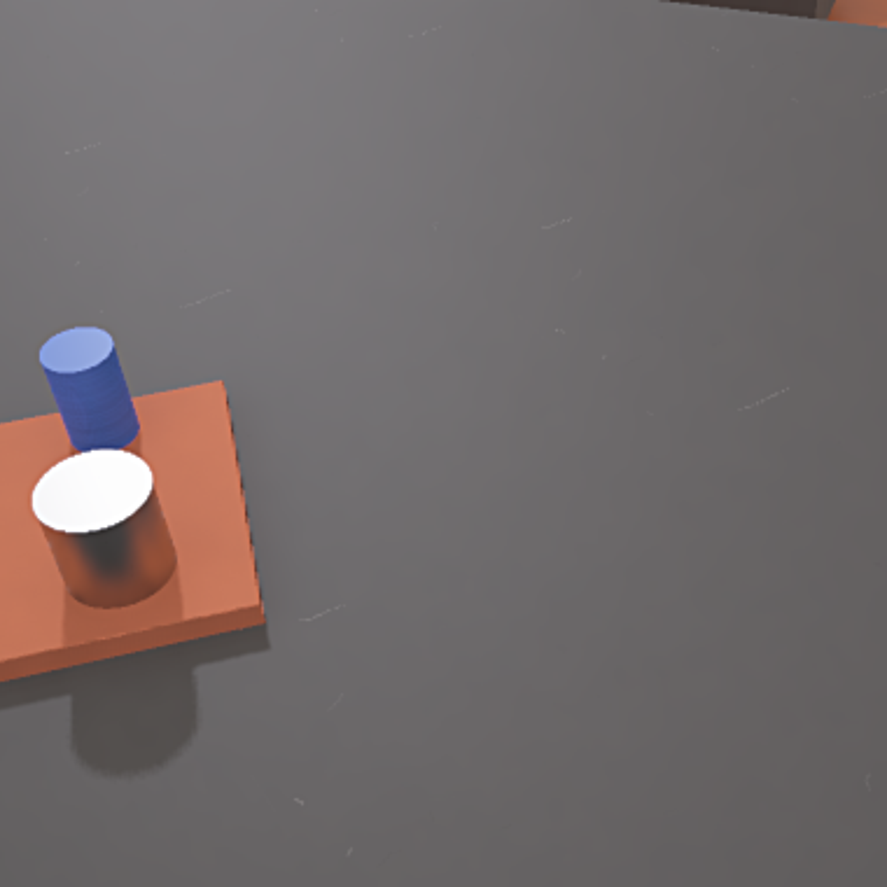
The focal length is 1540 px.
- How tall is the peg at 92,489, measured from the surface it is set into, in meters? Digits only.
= 0.045
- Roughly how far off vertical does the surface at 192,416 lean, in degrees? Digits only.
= 90
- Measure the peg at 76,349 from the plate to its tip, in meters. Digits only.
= 0.048
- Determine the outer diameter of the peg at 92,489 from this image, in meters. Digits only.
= 0.047
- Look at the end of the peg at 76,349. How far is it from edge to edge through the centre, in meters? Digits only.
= 0.032
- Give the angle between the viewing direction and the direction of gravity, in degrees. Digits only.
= 49
